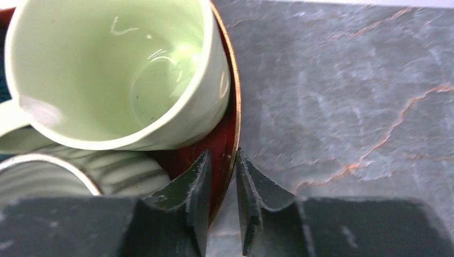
Query: In this image, how far are the gripper's fingertips from the pale green cup (m)? Answer in JSON.
Result: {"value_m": 0.097}
Query: Looking down the gripper's axis, how far ahead of the tips is the glossy red round tray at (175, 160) (m)? Answer in JSON.
Result: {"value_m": 0.006}
Query: Give the horizontal offset in the image from the fingertips to the glossy red round tray. [m] Answer in JSON. Positive means left.
Result: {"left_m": 0.034}
